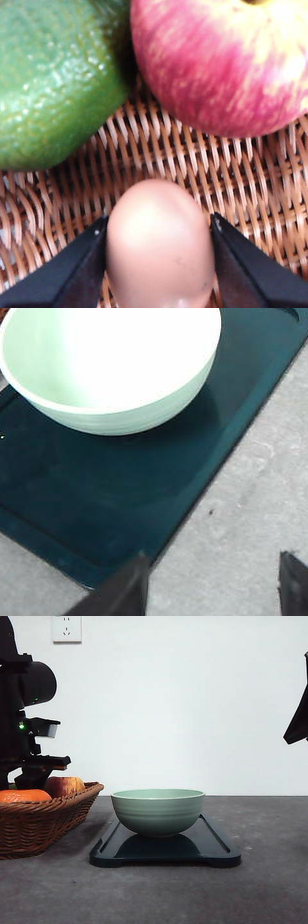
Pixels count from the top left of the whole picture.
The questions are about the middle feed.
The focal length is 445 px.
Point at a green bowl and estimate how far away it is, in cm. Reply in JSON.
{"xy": [110, 343], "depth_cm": 31.8}
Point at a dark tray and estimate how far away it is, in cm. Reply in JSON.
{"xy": [213, 432], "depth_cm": 29.7}
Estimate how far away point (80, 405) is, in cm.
29.9
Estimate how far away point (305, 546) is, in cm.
25.9
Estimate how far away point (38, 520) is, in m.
0.267
